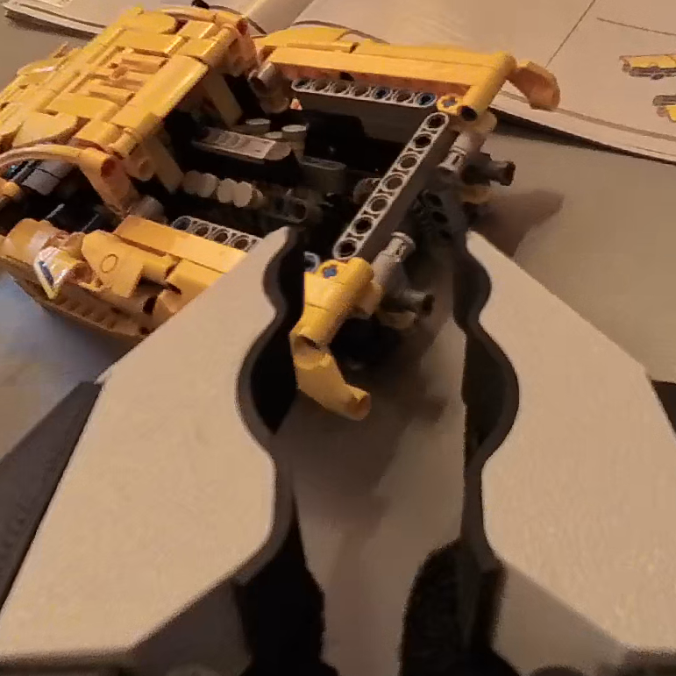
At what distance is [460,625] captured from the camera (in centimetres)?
15.7

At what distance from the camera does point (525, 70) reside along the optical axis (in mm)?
199

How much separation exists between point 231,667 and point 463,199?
0.538ft

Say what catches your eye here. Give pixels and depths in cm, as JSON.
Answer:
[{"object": "half-built yellow car", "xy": [220, 162], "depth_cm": 22.4}]

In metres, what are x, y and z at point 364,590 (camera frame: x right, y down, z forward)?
(0.007, 0.061, 0.175)

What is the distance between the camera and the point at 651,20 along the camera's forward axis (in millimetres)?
246

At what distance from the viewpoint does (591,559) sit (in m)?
0.070

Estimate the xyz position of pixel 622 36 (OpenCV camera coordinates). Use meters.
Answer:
(0.105, -0.111, 0.246)

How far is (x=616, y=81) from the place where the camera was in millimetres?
236

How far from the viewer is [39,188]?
0.251 metres

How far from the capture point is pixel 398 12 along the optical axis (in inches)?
10.60

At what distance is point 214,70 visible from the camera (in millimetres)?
227
